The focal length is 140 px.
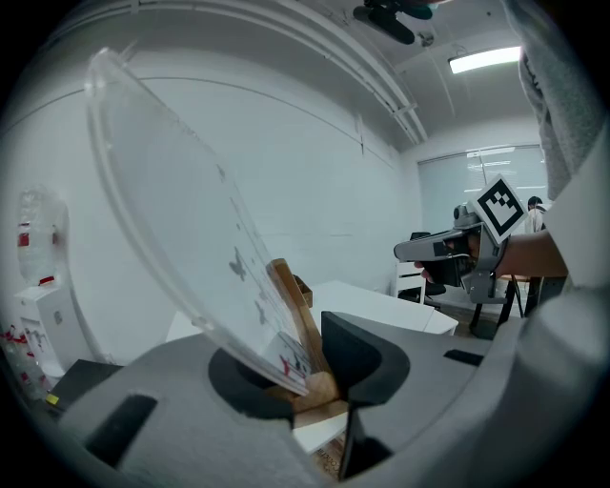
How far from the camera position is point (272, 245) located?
0.90 meters

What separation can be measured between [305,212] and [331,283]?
1.760ft

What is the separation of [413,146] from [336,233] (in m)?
2.52

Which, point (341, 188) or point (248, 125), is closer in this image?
point (248, 125)

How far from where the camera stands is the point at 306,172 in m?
1.04

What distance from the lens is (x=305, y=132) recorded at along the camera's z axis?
3.358ft

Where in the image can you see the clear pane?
(190, 228)

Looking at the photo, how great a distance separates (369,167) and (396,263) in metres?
1.20

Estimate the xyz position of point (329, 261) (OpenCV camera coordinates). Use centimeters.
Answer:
(19.9, 15.7, 118.4)

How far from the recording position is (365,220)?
1480mm

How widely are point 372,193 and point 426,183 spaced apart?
1359mm

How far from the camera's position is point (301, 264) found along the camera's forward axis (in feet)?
3.38

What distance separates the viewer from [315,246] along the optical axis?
1.09m

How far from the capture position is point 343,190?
50.17 inches

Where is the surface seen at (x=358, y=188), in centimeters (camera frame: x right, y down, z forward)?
(56.2, -57.7, 141.1)

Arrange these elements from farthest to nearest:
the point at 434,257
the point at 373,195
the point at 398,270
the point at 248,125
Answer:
the point at 373,195 > the point at 398,270 > the point at 248,125 > the point at 434,257

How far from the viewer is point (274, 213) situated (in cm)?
90.3

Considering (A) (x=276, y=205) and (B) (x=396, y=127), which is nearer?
(A) (x=276, y=205)
